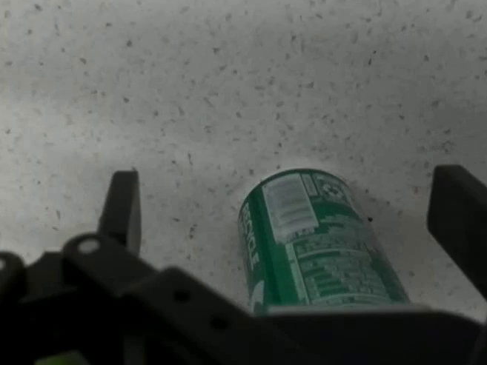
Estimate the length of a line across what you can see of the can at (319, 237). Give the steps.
True size ~ 5.4 cm
Opposite edges: (241, 242), (375, 235)
Size in pixels = sqrt((375 - 241)**2 + (242 - 235)**2) = 134 px
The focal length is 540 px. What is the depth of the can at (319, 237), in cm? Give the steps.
Depth = focal length * true size / size in pixels = 540 * 5.4 / 134 = 21.8 cm
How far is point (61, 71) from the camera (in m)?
0.23
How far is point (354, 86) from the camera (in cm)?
23.4
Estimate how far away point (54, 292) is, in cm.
10.6
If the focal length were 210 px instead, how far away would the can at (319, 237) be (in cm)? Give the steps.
Depth = focal length * true size / size in pixels = 210 * 5.4 / 134 = 8.5 cm
